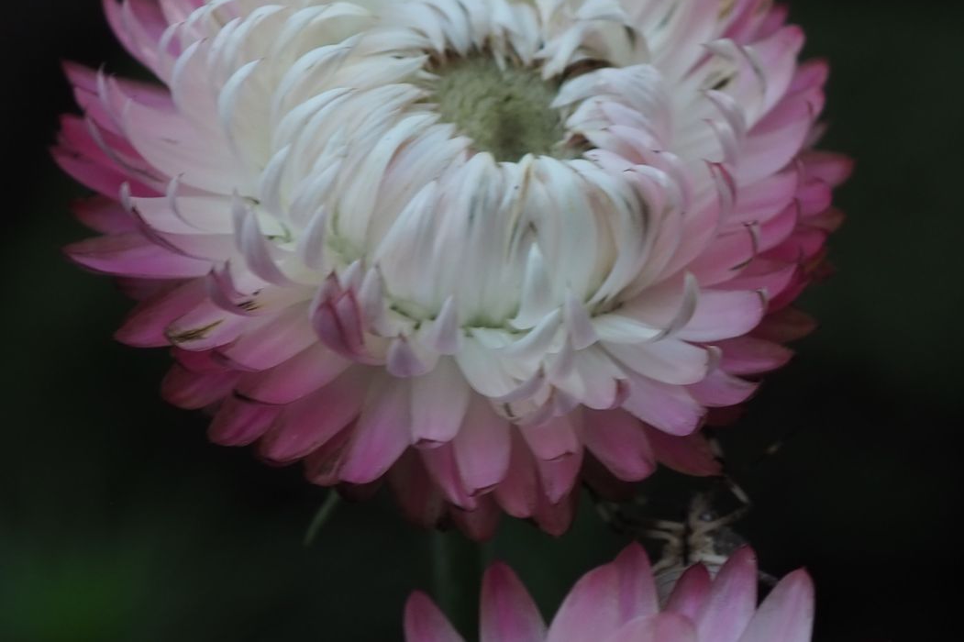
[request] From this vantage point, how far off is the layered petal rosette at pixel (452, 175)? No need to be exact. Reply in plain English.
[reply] The depth of the layered petal rosette at pixel (452, 175) is 14 cm.
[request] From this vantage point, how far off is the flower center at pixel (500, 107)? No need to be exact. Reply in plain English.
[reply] The depth of the flower center at pixel (500, 107) is 15 cm.
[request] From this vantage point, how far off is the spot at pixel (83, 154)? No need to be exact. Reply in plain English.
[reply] The depth of the spot at pixel (83, 154) is 14 cm.
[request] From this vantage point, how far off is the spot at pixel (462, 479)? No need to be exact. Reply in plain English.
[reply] The depth of the spot at pixel (462, 479) is 13 cm.
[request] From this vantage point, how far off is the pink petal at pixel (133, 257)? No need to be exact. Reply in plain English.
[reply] The depth of the pink petal at pixel (133, 257) is 14 cm.
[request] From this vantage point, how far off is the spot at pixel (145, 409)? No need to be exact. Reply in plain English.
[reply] The depth of the spot at pixel (145, 409) is 19 cm.
